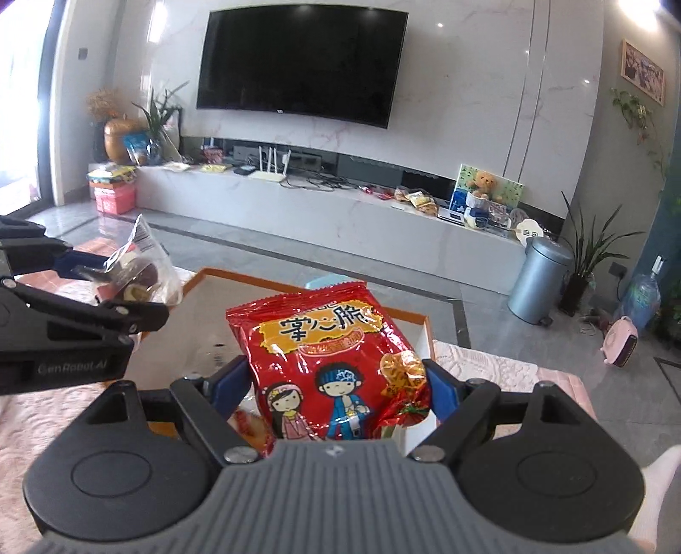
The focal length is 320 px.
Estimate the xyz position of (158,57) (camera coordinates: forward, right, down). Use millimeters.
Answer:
(1516, -1263, -1617)

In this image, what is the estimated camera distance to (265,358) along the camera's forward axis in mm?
121

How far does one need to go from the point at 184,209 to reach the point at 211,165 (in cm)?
32.3

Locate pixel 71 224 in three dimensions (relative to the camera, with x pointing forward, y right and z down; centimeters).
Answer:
(154.8, -180.5, -42.9)

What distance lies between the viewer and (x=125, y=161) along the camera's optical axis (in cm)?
172.6

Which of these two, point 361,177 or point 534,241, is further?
point 361,177

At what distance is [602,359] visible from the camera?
1.231 metres

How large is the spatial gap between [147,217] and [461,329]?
190.8cm

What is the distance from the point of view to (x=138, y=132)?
167.7 cm

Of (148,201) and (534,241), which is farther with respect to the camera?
(148,201)

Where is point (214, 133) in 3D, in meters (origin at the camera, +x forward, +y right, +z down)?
(1.770, -0.802, -0.999)

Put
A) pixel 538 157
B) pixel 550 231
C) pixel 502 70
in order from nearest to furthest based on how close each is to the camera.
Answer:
pixel 502 70 → pixel 538 157 → pixel 550 231

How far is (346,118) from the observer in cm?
149.8

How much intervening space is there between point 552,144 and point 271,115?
1.637m

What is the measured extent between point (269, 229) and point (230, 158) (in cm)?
58.7

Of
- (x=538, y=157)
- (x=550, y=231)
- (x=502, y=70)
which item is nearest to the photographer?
(x=502, y=70)

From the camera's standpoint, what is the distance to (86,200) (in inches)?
73.33

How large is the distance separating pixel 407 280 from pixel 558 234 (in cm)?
105.7

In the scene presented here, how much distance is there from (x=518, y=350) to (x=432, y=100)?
1.313 m

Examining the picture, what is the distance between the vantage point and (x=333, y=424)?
0.342 feet

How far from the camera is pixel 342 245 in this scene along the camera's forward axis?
1.699 metres

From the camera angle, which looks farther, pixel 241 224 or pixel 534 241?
pixel 241 224

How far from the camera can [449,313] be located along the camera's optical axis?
139.0 centimetres
